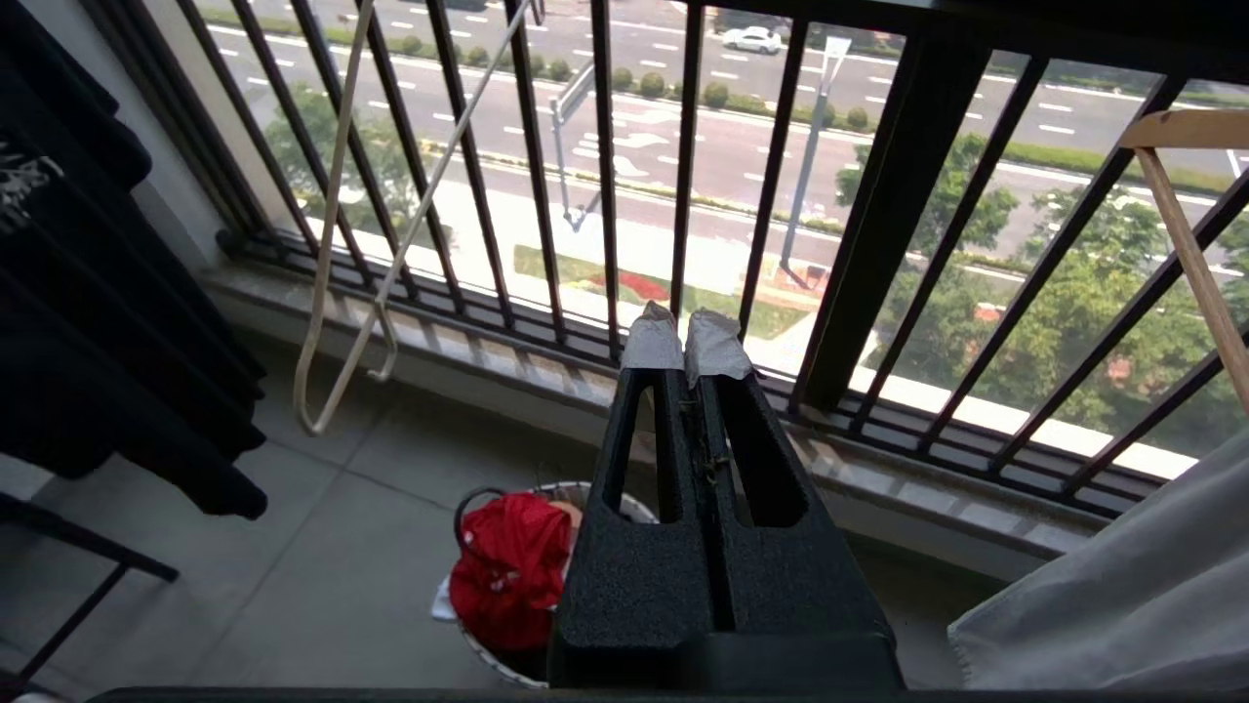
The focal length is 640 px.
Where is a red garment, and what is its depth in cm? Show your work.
Pixel: (509, 567)
Edge pixels: (492, 648), (525, 493)
Apparent size = √((525 - 492)² + (648 - 493)²) = 158 px
Actual size ≈ 24.2 cm
Depth = focal length × actual size / apparent size = 640 × 24.2 / 158 = 98.0 cm
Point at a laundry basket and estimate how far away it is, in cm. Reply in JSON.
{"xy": [570, 491], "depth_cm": 115.2}
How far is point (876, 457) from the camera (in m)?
1.214
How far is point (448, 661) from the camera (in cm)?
128.4
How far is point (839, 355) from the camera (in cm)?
111.9
